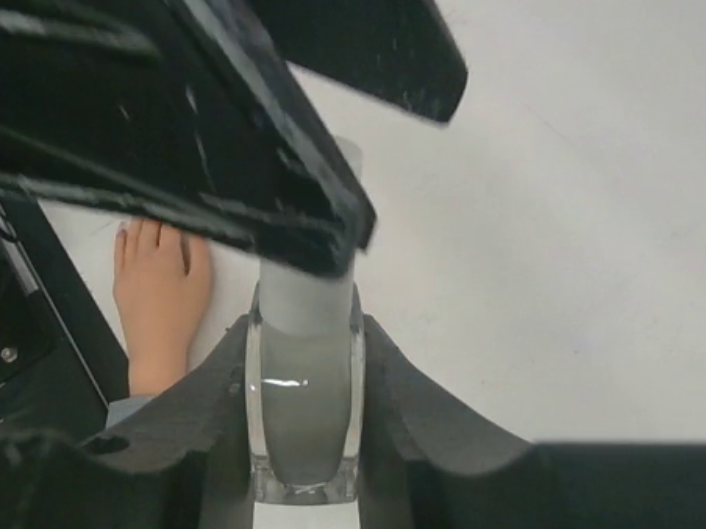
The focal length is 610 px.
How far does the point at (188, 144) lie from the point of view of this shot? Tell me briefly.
0.081 meters.
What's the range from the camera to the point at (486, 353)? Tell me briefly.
I'd estimate 0.509 meters.
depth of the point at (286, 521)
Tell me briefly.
That's 0.461 meters.
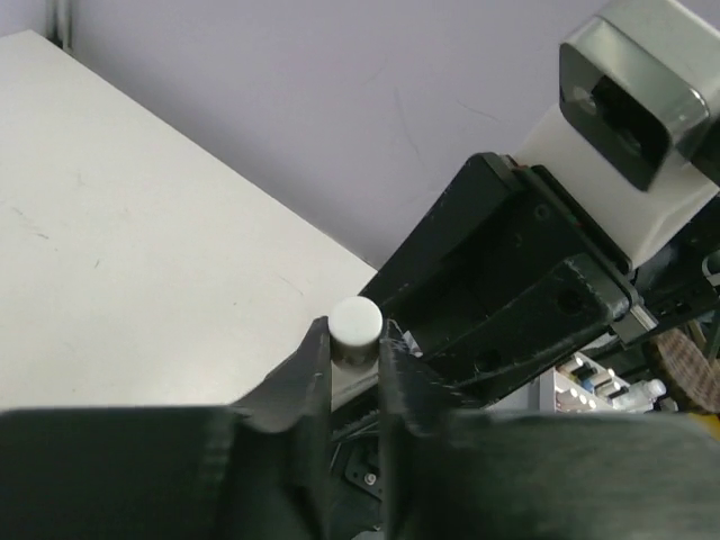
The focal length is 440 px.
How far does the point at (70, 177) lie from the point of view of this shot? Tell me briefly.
0.597 meters.
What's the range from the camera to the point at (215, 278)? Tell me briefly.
I'd estimate 0.621 meters.
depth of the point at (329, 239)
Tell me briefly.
That's 0.778 meters.
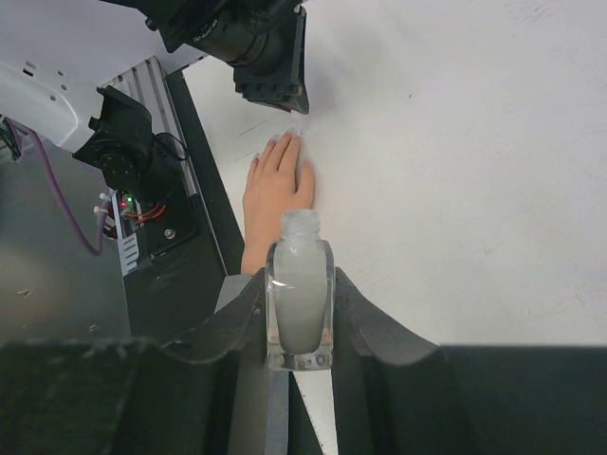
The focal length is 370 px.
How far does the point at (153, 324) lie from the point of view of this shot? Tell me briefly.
0.429 meters.
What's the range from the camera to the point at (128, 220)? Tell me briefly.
I'd estimate 0.521 meters.
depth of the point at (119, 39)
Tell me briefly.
That's 0.637 meters.
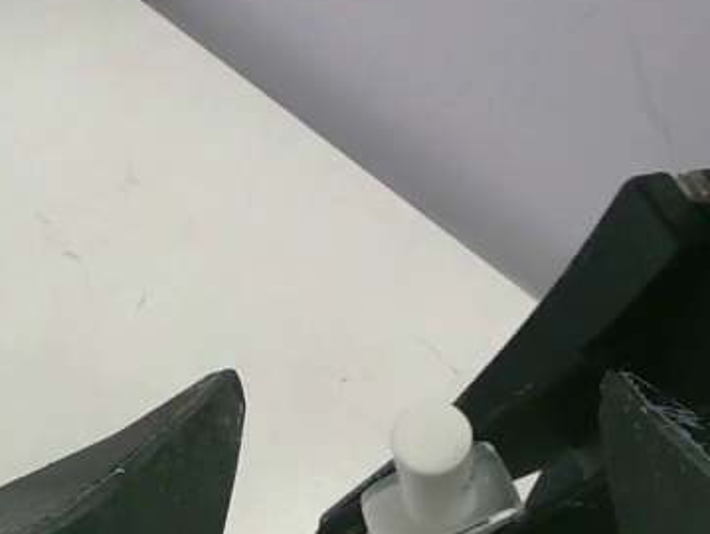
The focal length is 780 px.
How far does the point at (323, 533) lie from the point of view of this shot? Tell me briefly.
0.209 meters.
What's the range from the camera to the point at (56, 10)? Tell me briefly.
I'd estimate 0.829 meters.
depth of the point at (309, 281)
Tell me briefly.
That's 0.710 meters.
